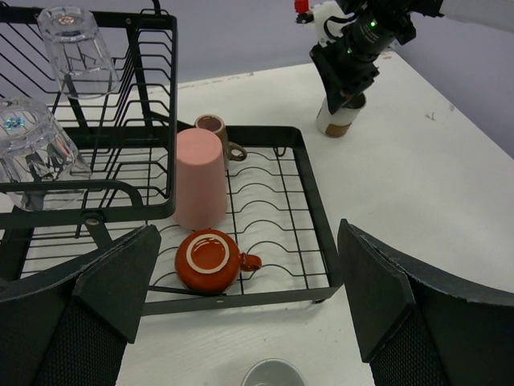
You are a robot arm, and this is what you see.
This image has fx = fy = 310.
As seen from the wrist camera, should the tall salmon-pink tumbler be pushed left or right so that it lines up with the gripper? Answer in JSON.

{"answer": "right"}

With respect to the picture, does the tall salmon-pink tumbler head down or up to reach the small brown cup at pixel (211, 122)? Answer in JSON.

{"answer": "up"}

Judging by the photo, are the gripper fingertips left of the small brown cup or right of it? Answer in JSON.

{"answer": "right"}

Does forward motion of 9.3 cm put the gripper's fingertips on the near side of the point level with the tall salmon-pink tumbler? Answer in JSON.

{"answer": true}

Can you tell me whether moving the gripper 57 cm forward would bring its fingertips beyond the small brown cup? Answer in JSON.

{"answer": true}

